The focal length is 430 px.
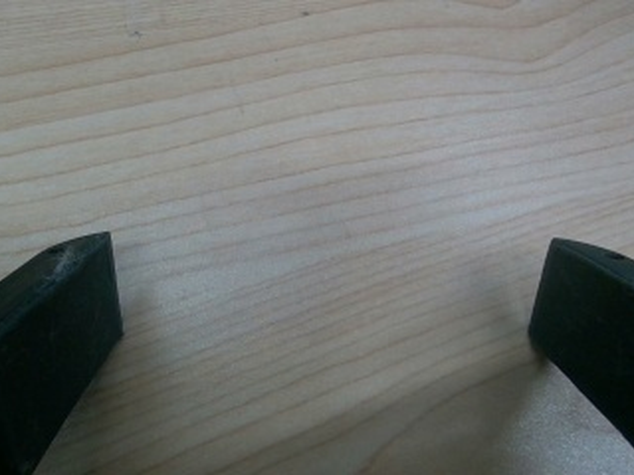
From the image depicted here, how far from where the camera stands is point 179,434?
0.285 feet

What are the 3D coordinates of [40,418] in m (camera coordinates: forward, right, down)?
(0.060, -0.041, 0.027)

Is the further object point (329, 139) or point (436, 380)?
point (329, 139)

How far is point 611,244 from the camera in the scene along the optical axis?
114 mm

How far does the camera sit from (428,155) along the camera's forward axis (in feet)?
0.40

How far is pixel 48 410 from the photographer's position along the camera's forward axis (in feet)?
0.20

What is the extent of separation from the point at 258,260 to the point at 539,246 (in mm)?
71

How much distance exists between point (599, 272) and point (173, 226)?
89 millimetres

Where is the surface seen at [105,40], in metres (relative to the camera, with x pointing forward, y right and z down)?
(0.130, -0.067, -0.062)

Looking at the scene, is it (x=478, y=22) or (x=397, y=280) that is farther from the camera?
(x=478, y=22)

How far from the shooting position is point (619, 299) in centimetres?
6.9

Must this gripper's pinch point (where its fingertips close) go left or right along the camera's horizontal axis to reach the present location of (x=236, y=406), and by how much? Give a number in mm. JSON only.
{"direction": "left", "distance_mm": 18}

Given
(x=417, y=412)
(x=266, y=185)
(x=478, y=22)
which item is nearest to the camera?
(x=417, y=412)

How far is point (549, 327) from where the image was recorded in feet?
0.28

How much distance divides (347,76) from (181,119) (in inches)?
2.03

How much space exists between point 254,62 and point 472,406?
0.363ft

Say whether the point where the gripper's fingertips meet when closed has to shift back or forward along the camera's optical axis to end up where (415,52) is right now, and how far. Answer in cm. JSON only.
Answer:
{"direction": "forward", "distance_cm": 2.3}

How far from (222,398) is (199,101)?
0.08 meters

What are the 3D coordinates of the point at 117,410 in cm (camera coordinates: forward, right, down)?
(8.8, -4.2, 3.7)

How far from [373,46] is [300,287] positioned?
0.08 meters

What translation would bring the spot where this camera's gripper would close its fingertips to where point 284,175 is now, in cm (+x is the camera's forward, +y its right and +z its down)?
(0.1, -1.0, -2.4)

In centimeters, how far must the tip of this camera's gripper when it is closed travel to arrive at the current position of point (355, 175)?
2.6

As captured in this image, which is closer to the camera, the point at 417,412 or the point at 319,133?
the point at 417,412

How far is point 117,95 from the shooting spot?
12.2 centimetres

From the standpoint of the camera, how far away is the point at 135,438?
0.09 m

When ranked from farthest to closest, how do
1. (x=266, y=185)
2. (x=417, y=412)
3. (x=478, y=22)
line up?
(x=478, y=22) > (x=266, y=185) > (x=417, y=412)

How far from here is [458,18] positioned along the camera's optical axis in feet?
0.48
